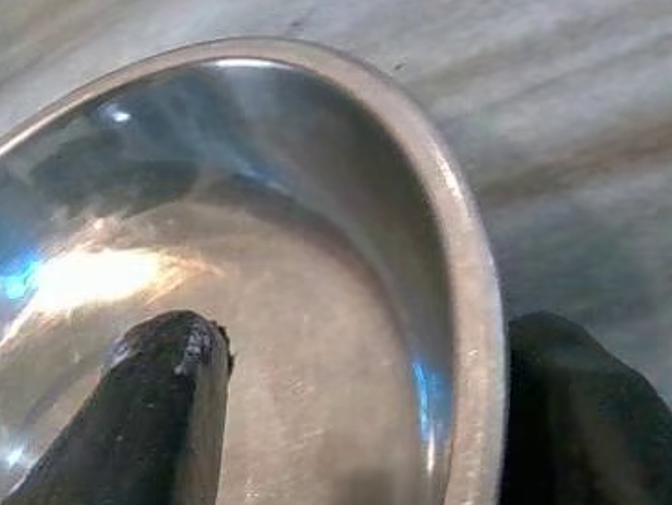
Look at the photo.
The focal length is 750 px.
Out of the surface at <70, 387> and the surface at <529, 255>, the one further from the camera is the surface at <70, 387>.
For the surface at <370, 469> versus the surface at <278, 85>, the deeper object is the surface at <278, 85>.
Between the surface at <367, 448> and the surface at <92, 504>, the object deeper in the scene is the surface at <367, 448>.
